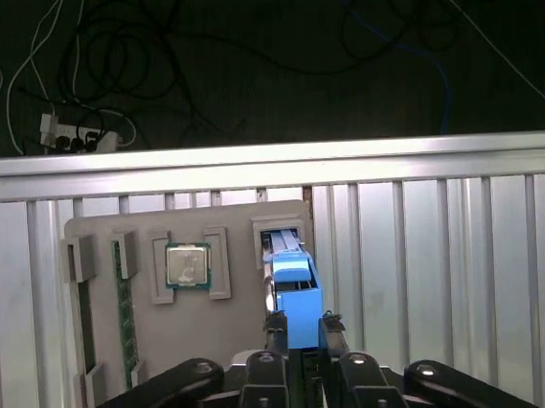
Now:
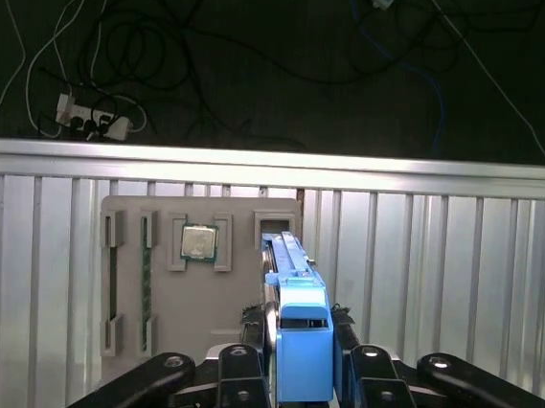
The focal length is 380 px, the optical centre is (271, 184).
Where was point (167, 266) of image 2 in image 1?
[151, 299]
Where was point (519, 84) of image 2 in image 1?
[528, 54]
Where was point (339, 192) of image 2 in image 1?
[355, 185]
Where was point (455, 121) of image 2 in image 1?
[463, 100]
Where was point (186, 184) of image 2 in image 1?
[166, 194]
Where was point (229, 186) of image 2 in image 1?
[219, 191]
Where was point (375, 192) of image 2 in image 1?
[399, 182]
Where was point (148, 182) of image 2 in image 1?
[120, 197]
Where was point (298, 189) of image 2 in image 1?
[304, 187]
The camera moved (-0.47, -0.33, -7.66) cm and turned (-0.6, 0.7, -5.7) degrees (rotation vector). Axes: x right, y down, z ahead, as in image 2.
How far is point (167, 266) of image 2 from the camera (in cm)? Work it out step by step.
Same point in image 1: (151, 299)
Lens distortion: small
Corrected for the turn = (151, 299) rotated by (0.6, -0.7, 5.7) degrees = (136, 282)
Shift in x = 136 - 167 = -31 px
Pixels from centre = 136 - 271 = -135 px
Depth = (focal length · move right - pixels from centre · move ahead) / shift = (380 · (-0.47) - (-135) · (-7.66)) / (-31) = (-178.6 - 1034.1) / (-31) = -1212.7 / (-31) = 39.1 cm
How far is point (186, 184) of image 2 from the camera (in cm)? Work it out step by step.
Same point in image 1: (166, 194)
Lens distortion: small
Corrected for the turn = (166, 194) rotated by (0.6, -0.7, 5.7) degrees = (161, 179)
Shift in x = 161 - 186 = -25 px
Pixels from centre = 161 - 271 = -110 px
Depth = (focal length · move right - pixels from centre · move ahead) / shift = (380 · (-0.47) - (-110) · (-7.66)) / (-25) = (-178.6 - 842.6) / (-25) = -1021.2 / (-25) = 40.8 cm
